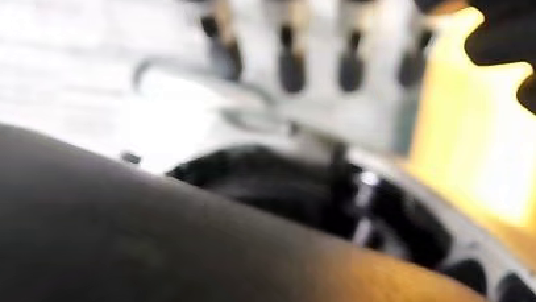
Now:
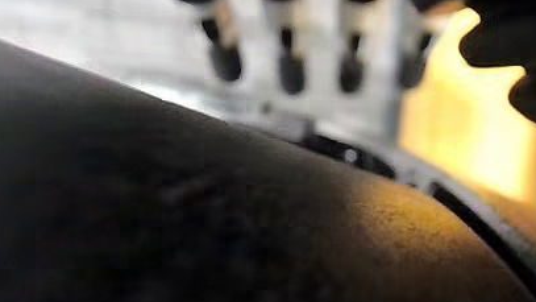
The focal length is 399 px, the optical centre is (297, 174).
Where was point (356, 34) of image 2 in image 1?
on the gripper
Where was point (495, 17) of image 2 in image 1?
on the gripper
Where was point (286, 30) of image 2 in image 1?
on the gripper
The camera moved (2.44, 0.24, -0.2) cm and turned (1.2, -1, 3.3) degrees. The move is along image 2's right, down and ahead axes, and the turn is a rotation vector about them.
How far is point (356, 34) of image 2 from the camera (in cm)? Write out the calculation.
Same point in image 1: it moves with the camera, so can't triangulate
Estimated depth ≈ 13.2 cm
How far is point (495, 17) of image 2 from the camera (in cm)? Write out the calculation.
Same point in image 1: it moves with the camera, so can't triangulate
Estimated depth ≈ 6.3 cm
